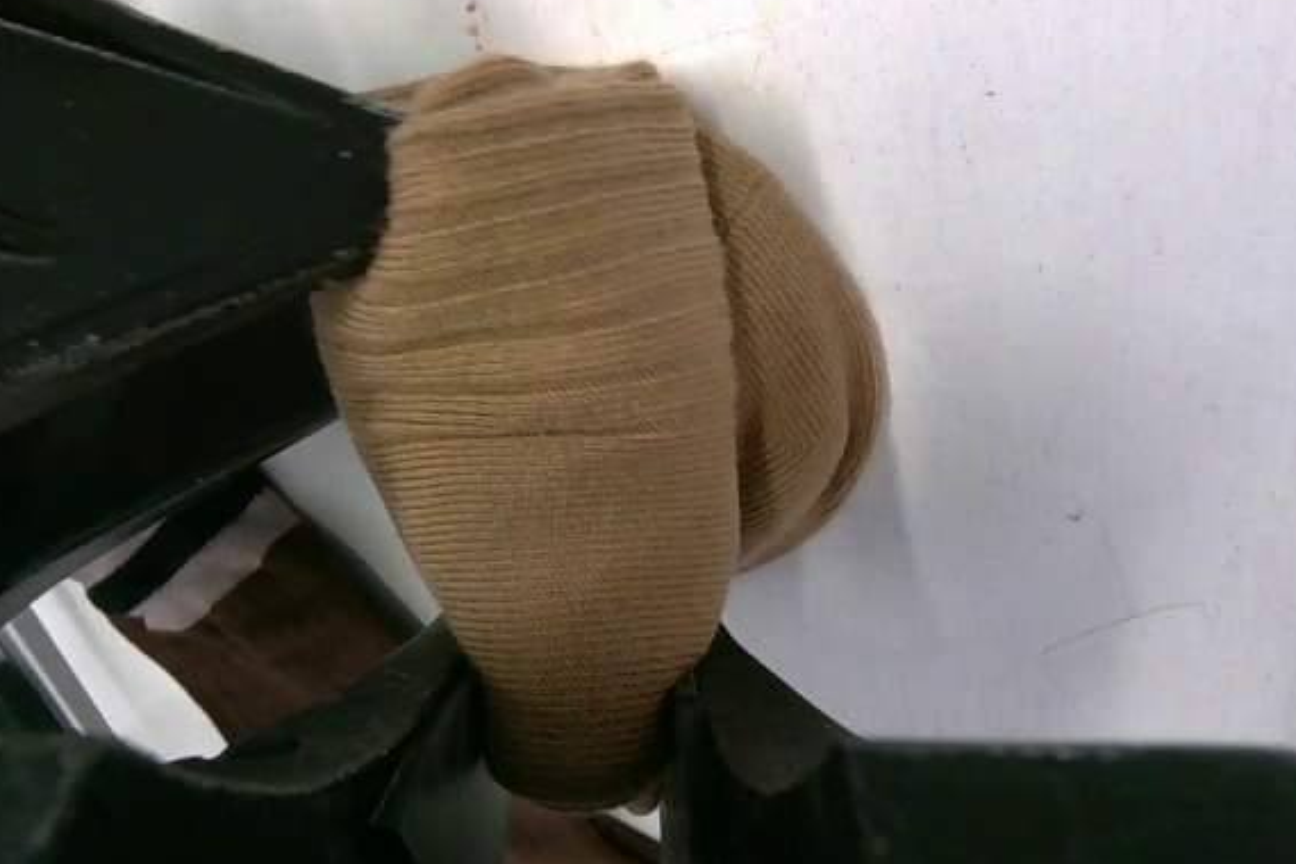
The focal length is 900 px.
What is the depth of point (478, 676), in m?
0.101
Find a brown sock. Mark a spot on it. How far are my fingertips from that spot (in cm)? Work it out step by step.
Where the fingertips would meet: pixel (588, 579), depth ~ 14.9 cm
Brown sock: pixel (605, 369), depth ~ 9.3 cm
Forward = object depth - fingertip depth = 9.3 - 14.9 = -5.6 cm
Right of the fingertips ~ 0.4 cm
Down from the fingertips ~ -2.9 cm
Distance = sqrt(forward**2 + right**2 + down**2) = sqrt((-5.6)**2 + 0.4**2 + (-2.9)**2) = 6.3 cm
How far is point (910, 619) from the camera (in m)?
0.138
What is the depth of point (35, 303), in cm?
7.8
